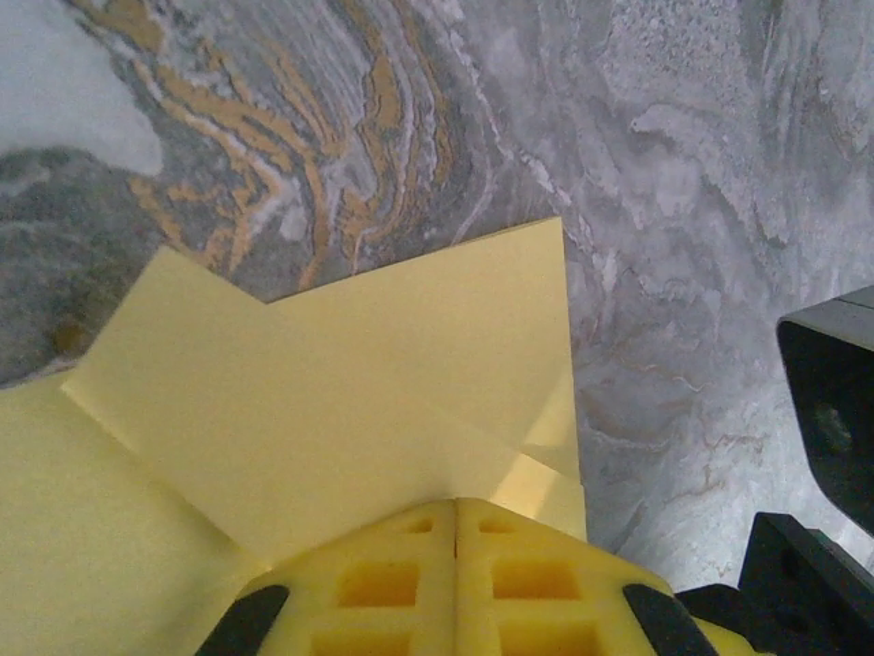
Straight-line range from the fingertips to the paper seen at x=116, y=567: 5.1 cm.
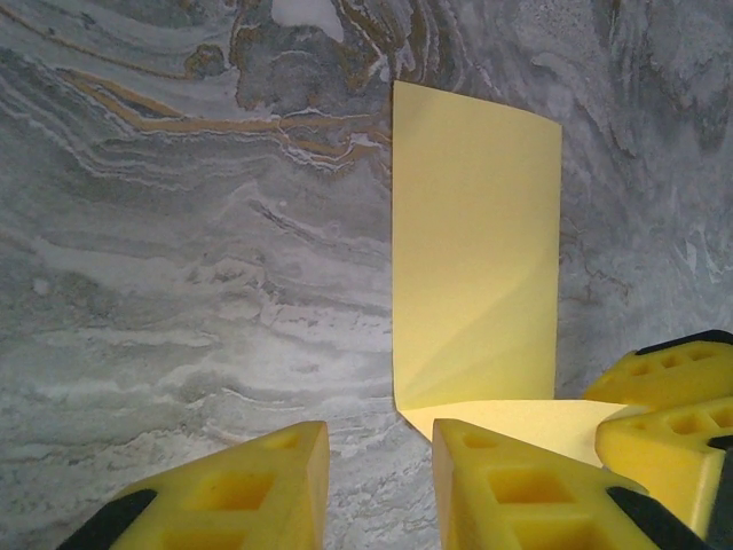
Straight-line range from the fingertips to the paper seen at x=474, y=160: 10.9 cm.
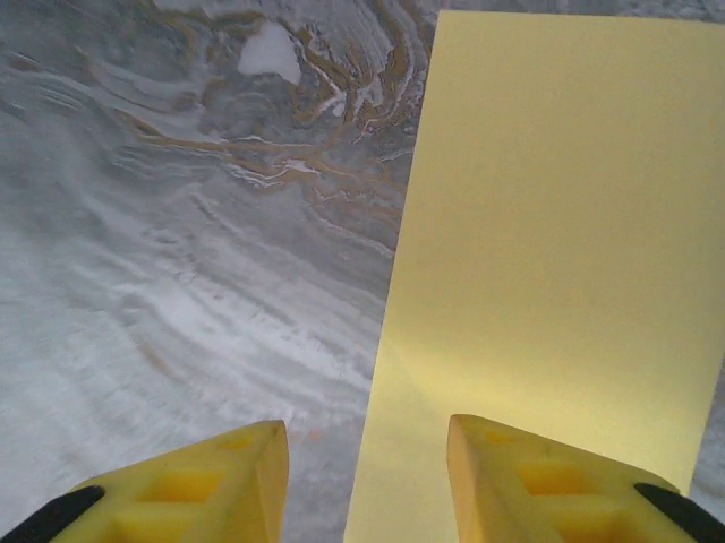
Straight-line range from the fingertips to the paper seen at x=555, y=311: 7.4 cm.
